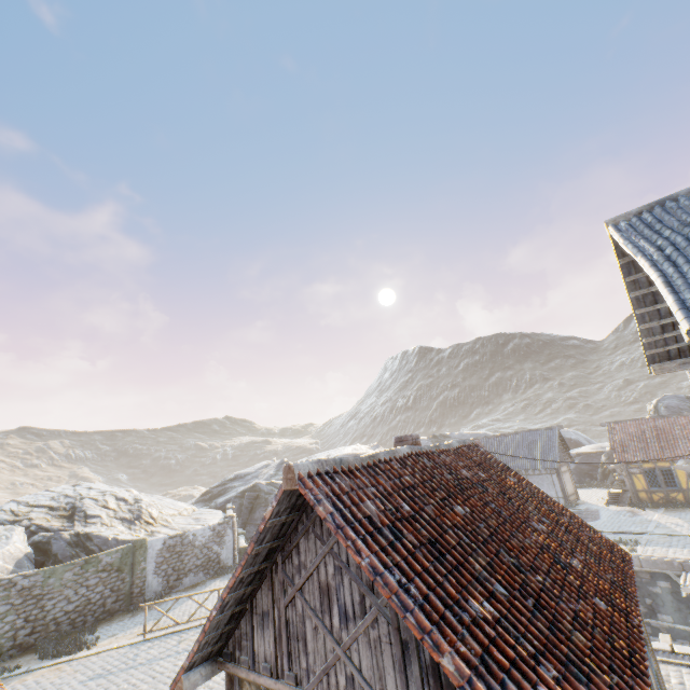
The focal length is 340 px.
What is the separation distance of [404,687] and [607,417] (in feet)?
279

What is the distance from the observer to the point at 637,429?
26.0 m

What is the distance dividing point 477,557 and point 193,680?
15.9 ft

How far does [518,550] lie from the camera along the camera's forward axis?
567cm

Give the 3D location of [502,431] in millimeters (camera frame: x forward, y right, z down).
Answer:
(73062, 33449, 18380)

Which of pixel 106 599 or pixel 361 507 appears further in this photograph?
pixel 106 599

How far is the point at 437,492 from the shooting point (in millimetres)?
6234

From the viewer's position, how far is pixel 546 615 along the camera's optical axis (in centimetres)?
443

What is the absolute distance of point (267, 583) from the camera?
5.42m

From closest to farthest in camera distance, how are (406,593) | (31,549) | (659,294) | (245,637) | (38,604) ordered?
(406,593), (245,637), (659,294), (38,604), (31,549)

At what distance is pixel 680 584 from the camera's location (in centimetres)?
1327

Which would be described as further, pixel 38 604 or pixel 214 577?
pixel 214 577

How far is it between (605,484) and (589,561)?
108 feet

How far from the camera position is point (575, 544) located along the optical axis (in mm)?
7016

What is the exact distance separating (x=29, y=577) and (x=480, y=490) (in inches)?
789

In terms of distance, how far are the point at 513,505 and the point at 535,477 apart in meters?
26.1

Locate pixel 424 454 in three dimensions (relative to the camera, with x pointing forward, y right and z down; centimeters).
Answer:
(751, 173, 238)

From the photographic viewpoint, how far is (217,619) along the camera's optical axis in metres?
5.19

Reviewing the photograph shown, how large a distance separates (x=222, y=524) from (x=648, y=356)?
953 inches

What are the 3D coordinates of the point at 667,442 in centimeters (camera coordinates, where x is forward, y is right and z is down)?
(2417, 2262, 684)

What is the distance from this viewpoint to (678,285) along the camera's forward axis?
5094 mm

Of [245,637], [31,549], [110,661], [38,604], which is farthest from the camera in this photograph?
[31,549]

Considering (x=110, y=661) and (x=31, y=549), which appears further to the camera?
(x=31, y=549)
